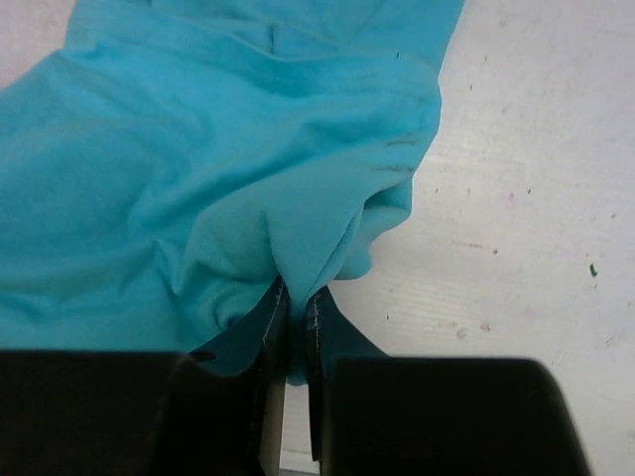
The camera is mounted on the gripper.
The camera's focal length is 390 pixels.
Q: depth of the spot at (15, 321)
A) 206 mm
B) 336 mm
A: A
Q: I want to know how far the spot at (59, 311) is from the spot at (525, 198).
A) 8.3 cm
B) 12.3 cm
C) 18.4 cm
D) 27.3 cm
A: D
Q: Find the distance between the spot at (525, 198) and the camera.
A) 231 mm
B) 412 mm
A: A
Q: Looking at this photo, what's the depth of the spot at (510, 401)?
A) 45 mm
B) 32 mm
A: B
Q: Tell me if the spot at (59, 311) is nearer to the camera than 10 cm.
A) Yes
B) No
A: B
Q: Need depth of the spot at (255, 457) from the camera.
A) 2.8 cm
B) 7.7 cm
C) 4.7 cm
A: B
